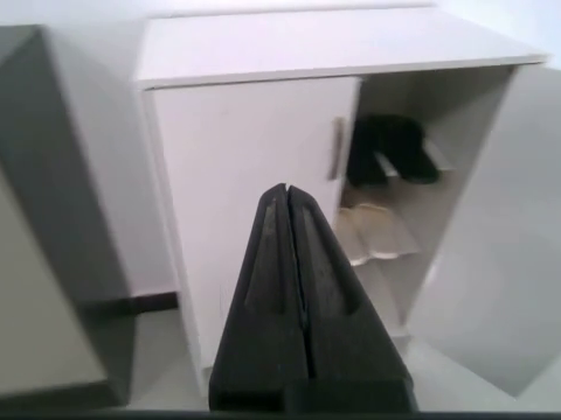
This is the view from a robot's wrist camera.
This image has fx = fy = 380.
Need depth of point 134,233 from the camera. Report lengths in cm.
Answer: 81.7
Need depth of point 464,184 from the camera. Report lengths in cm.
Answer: 58.6
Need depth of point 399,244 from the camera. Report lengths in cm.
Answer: 74.6
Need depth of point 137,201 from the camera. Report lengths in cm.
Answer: 76.4
